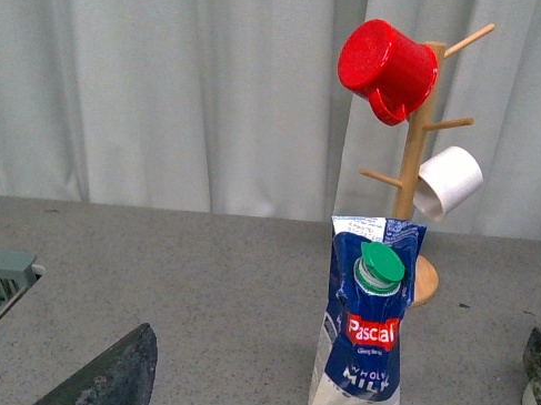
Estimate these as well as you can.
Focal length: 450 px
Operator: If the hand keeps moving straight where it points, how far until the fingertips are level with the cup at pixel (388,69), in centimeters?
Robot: 34.6 cm
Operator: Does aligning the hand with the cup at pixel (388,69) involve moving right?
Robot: yes
